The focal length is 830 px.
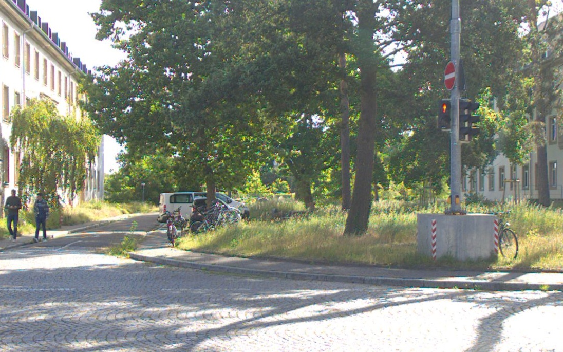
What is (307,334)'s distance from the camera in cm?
916

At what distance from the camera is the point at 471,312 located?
10.8 meters

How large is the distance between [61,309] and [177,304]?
5.20 feet

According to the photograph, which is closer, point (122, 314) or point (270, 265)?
point (122, 314)

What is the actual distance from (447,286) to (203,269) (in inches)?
234

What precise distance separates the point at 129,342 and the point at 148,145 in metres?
28.2

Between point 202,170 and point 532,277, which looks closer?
point 532,277

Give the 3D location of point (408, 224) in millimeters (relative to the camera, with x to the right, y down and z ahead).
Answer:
(3931, 1437, 25955)

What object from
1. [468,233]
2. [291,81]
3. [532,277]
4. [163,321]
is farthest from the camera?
[291,81]

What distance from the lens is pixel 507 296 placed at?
1281 cm

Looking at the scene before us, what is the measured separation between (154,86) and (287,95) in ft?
35.6

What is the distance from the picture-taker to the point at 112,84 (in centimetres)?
3733

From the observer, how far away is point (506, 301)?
39.1ft

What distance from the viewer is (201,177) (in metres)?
40.8

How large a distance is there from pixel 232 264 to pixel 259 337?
32.1ft

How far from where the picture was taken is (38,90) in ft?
188

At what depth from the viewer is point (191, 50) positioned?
35028 mm

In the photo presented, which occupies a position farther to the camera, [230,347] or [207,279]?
[207,279]

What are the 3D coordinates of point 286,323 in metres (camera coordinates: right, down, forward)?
(0.06, 1.69, 9.94)

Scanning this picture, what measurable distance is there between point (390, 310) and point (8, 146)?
41.3m

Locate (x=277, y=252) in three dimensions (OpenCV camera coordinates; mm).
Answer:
(-105, 1785, 20223)

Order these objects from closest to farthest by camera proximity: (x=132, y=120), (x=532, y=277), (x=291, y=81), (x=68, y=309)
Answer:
(x=68, y=309) → (x=532, y=277) → (x=291, y=81) → (x=132, y=120)

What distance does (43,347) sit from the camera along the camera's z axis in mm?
8396
